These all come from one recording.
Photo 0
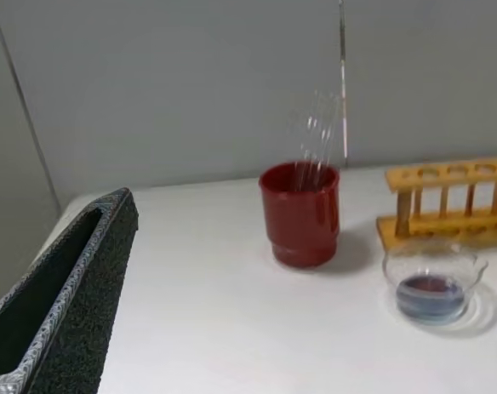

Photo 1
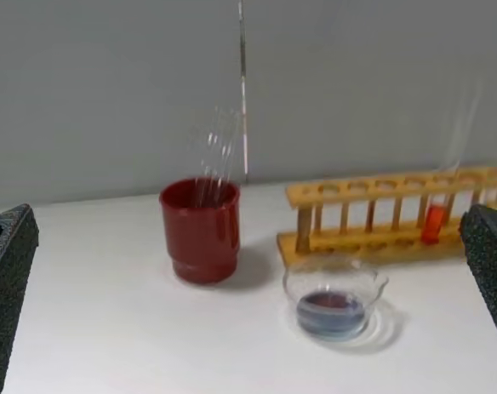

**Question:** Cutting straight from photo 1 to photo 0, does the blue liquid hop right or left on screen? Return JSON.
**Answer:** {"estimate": "right"}

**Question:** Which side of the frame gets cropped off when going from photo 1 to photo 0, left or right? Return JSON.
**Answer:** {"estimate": "right"}

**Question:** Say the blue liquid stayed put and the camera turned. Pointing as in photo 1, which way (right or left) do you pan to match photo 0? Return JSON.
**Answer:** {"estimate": "left"}

